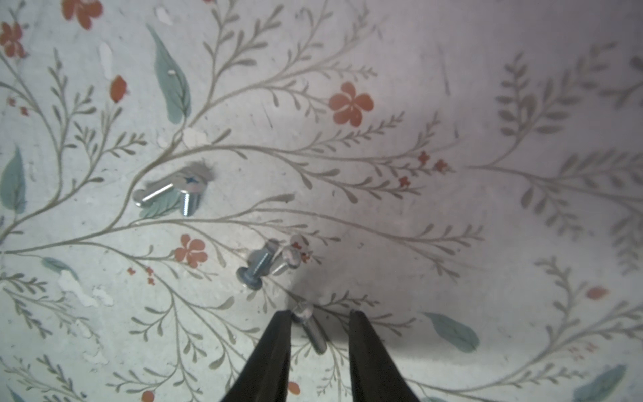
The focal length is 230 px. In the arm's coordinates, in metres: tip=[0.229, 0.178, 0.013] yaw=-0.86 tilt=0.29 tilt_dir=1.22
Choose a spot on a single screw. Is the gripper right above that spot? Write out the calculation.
Single screw: at (311, 329)
Where the gripper would land: (322, 315)
Error right in the image ~ -0.005 m
Error up in the image ~ -0.006 m
Image right, in the arm's axes = (cos(yaw), sin(yaw)) = (cos(-0.86), sin(-0.86)) = (0.652, -0.758)
Image up, in the arm's axes = (-sin(yaw), cos(yaw)) = (0.758, 0.652)
Move = error right * image right + error up * image up = -0.005 * (0.652, -0.758) + (-0.006) * (0.758, 0.652) = (-0.008, 0.000) m
Target = tip + move = (0.229, 0.178) + (-0.008, 0.000) = (0.221, 0.178) m
Length of the move = sqrt((-0.008)**2 + 0.000**2) = 0.008 m
Lined up (within 0.02 m)? 0.008 < 0.02, so yes
